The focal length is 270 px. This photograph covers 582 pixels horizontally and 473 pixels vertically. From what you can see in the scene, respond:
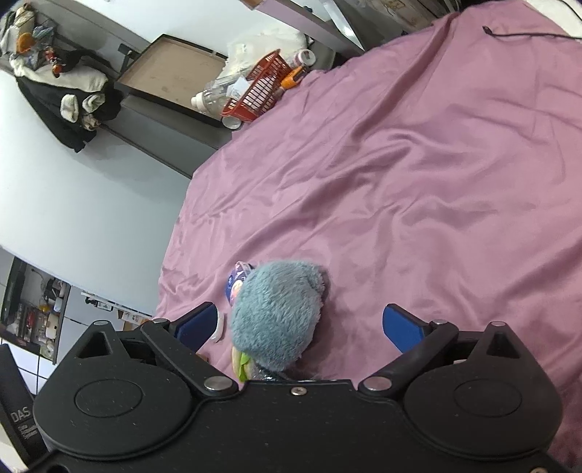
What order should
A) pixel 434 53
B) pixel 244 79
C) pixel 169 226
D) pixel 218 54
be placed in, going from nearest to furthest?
1. pixel 434 53
2. pixel 244 79
3. pixel 218 54
4. pixel 169 226

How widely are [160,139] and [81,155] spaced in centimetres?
51.1

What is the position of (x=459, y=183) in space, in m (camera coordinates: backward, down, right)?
(-0.188, -0.045, 0.130)

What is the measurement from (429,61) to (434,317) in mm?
305

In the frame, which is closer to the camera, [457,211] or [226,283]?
[457,211]

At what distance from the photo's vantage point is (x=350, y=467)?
0.109 ft

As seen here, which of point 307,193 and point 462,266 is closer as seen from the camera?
point 462,266

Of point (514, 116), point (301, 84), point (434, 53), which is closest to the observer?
point (514, 116)

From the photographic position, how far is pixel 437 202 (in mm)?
198

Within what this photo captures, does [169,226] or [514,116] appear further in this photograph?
[169,226]

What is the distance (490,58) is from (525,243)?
0.751 ft

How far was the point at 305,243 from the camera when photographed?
0.291m

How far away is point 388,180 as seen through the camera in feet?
0.801

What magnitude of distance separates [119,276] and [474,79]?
1.645m

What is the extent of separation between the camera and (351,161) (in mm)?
274

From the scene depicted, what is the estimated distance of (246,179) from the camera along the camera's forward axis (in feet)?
1.540

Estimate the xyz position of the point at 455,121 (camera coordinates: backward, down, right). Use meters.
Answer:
(-0.211, -0.113, 0.151)

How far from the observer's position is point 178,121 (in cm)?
72.5

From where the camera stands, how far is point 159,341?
0.072 metres

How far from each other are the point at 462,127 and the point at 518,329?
7.06 inches

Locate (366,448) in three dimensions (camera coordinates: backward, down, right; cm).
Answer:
(-3.7, 3.8, 1.2)

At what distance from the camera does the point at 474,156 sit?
18.5cm

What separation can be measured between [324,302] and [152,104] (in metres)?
0.808
